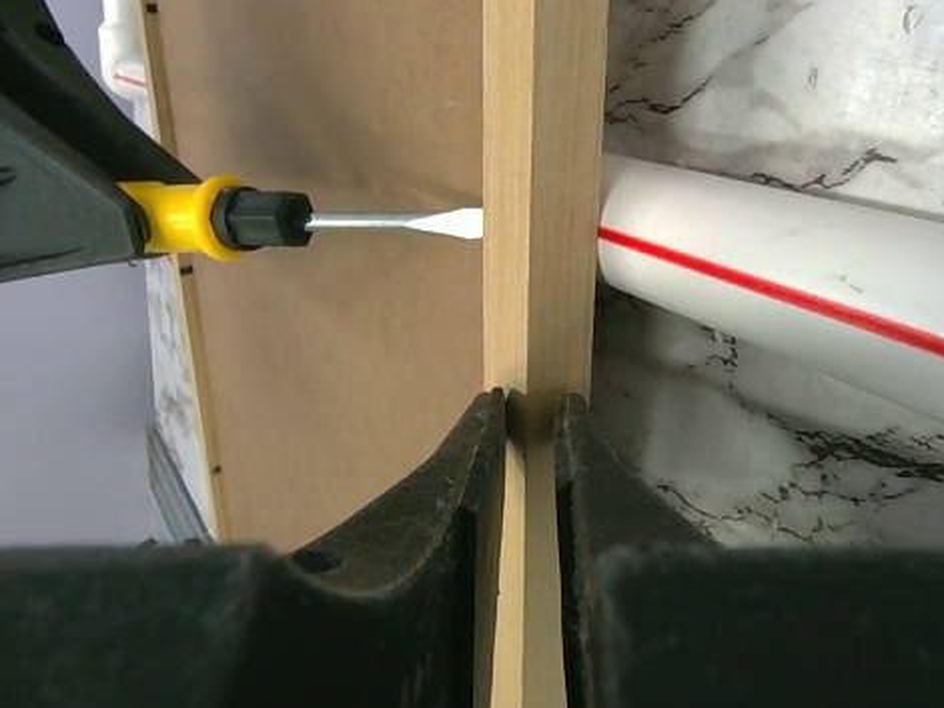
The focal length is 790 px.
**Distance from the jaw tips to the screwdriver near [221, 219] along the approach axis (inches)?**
1.8 in along the approach axis.

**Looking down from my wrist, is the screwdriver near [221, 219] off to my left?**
Yes

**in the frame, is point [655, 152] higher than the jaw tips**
Yes.

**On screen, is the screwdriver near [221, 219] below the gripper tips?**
No.

